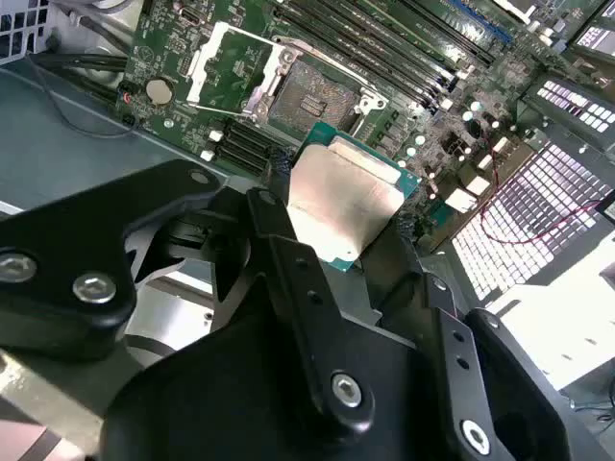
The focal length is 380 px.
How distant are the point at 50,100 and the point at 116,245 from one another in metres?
0.295

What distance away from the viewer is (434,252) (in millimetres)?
352

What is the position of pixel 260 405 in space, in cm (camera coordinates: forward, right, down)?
(6.0, -0.7, 2.8)

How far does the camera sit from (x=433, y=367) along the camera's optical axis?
0.080 metres

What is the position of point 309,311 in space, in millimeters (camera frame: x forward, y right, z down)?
(73, 1, 16)

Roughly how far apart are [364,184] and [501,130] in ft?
0.757

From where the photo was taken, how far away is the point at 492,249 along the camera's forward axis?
0.293 meters

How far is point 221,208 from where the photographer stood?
106 millimetres

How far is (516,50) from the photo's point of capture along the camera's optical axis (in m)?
0.284

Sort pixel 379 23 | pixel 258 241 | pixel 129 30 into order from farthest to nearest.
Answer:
pixel 129 30, pixel 379 23, pixel 258 241

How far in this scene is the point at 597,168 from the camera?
0.786 ft

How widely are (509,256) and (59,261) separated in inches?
11.19

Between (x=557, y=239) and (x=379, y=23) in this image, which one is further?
(x=379, y=23)

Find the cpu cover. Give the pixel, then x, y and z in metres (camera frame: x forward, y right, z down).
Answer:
(226, 62), at (0.294, -0.062, -0.128)

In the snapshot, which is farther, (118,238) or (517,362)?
(517,362)

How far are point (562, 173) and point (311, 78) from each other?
0.636ft

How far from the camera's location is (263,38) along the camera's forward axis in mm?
263

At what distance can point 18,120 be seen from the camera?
261 mm
